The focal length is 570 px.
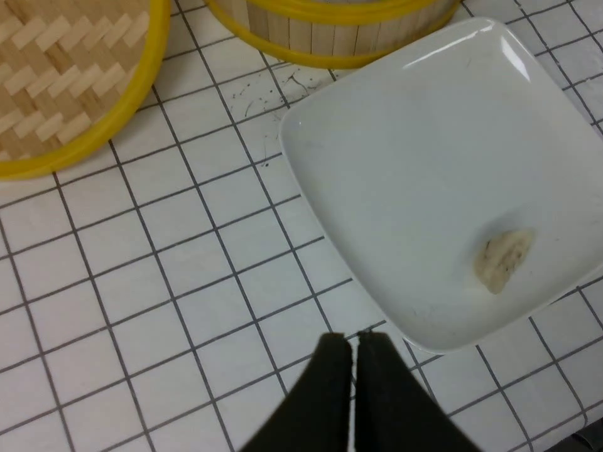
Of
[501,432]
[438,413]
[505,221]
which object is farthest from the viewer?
[505,221]

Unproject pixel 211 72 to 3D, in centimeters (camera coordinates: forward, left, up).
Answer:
(48.0, 7.4, 12.8)

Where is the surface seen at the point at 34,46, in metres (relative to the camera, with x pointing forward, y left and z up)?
(0.461, 0.206, 0.140)

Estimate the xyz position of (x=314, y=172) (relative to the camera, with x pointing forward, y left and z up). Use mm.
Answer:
(445, -10, 42)

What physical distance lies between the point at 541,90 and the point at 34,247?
41.7 cm

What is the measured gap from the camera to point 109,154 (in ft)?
1.489

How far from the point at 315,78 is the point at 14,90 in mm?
233

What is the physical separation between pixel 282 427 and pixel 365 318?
344 mm

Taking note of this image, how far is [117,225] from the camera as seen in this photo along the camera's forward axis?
1.429 feet

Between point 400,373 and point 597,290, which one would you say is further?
point 597,290

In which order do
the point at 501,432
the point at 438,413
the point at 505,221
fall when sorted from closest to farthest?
the point at 438,413
the point at 501,432
the point at 505,221

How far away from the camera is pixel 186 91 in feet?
1.555

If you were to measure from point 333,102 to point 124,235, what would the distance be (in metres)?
0.192

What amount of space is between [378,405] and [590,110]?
0.484 meters

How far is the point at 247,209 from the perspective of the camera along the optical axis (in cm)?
44.2

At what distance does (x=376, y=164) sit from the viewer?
45.2 centimetres

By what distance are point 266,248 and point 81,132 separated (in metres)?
0.161

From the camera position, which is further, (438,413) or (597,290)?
(597,290)

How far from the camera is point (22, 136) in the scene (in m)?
0.445

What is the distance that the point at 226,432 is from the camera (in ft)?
1.279

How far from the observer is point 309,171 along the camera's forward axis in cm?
44.3

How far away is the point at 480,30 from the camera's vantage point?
0.475 meters

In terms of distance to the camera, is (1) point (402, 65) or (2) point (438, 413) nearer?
(2) point (438, 413)
